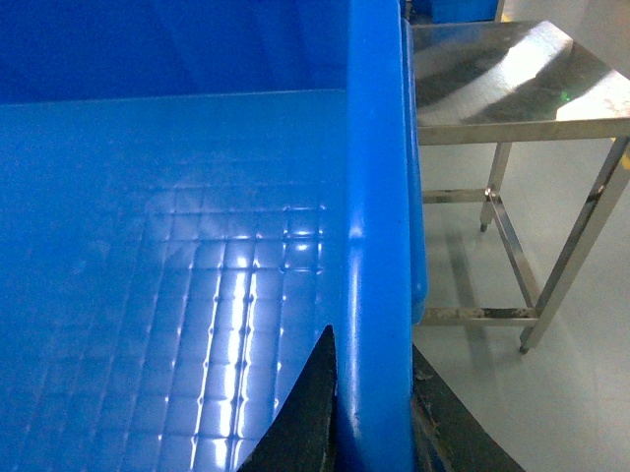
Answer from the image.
distance from camera to the surface at (258,240)?
Options: 7.7 cm | 11.7 cm | 17.8 cm | 27.0 cm
=> 27.0 cm
What margin of depth does the steel table @ (512,98) have over the surface at (181,305)?
Options: 54.6 cm | 32.4 cm
=> 54.6 cm
Pick the farther one: the surface at (494,131) or the surface at (173,169).
Options: the surface at (494,131) | the surface at (173,169)
=> the surface at (494,131)
